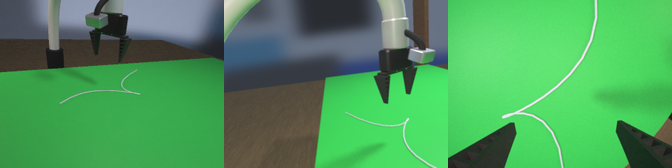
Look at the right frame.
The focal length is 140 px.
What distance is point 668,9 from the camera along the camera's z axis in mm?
173

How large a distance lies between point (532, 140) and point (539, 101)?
8.0 centimetres

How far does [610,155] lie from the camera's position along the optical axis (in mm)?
248

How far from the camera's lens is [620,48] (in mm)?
196

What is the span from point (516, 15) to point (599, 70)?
0.150 meters

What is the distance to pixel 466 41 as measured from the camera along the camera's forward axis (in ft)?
0.643

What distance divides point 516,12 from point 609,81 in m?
0.178

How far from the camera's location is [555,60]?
20.3 centimetres

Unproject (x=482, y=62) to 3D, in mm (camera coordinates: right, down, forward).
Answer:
(-128, -34, 205)

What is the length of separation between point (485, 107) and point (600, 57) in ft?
0.690

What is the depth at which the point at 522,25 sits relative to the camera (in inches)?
7.49

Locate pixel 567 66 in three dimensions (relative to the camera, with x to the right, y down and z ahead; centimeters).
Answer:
(1.1, -2.6, 20.5)

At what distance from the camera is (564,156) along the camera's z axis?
0.813ft

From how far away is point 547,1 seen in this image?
0.593 ft

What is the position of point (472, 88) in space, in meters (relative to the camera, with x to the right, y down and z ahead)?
(-0.155, 0.007, 0.216)

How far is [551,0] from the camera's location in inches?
7.09
